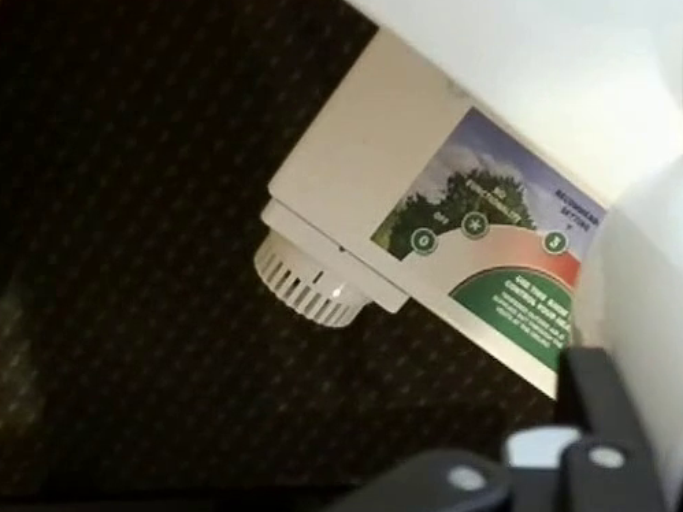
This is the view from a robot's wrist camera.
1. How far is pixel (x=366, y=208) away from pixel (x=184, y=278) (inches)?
Roughly 29.3 inches.
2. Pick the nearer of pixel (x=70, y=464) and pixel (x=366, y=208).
Pixel (x=366, y=208).
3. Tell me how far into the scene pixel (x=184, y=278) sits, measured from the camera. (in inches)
Roughly 46.4 inches.
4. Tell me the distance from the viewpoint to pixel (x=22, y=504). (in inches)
Roughly 49.5 inches.
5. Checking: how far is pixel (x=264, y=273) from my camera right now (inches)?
Roughly 19.8 inches.
